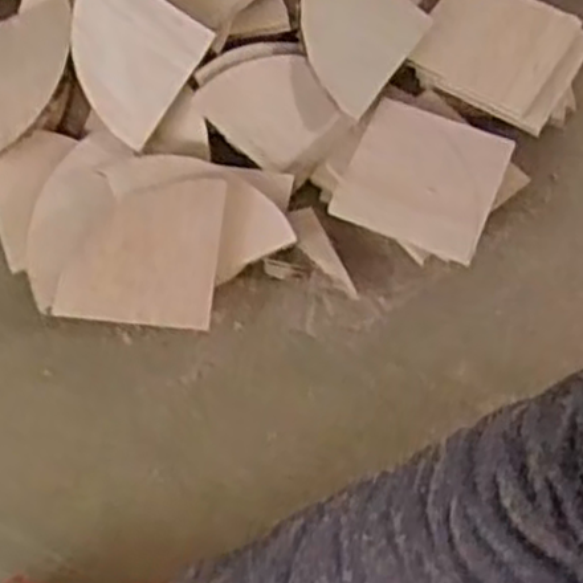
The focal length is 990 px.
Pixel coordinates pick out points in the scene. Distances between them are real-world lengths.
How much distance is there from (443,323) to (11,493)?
0.286 metres

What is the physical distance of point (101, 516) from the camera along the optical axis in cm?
61.5

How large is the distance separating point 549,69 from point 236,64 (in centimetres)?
22.6

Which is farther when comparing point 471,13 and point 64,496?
point 471,13

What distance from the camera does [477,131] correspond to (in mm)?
679

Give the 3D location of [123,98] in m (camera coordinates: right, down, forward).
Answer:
(-0.114, -0.132, 0.670)

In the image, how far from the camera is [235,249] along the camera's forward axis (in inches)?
26.22

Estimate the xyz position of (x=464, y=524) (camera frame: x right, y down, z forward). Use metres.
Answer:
(0.072, 0.095, 0.426)

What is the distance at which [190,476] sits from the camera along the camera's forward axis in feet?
2.040

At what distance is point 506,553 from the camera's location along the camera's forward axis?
0.421m

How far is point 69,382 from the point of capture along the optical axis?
0.655 metres

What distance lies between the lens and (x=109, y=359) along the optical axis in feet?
2.159

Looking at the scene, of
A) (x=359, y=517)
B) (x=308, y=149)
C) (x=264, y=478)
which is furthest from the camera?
(x=308, y=149)

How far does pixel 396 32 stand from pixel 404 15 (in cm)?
1.7

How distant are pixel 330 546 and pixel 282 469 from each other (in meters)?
0.152

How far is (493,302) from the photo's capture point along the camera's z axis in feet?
2.145

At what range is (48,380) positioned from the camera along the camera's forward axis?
0.657 metres

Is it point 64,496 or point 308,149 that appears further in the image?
point 308,149

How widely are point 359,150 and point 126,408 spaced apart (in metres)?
0.227

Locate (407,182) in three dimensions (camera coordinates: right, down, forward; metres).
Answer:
(0.079, -0.074, 0.664)

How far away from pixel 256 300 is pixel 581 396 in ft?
0.996

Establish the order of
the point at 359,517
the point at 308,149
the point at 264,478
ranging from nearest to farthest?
1. the point at 359,517
2. the point at 264,478
3. the point at 308,149
